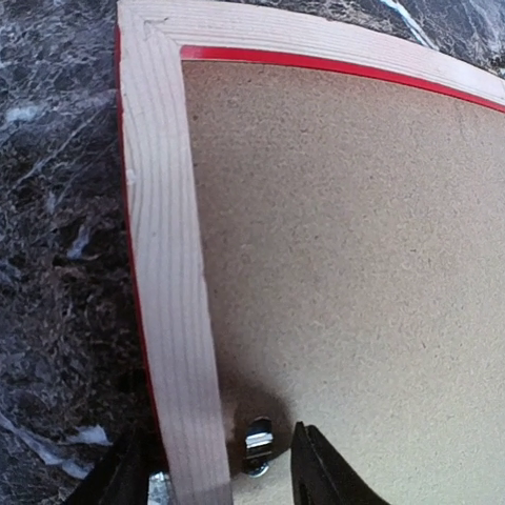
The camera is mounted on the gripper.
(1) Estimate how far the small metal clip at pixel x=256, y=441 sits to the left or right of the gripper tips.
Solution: right: 1.0 centimeters
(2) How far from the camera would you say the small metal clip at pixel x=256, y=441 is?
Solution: about 9.3 centimeters
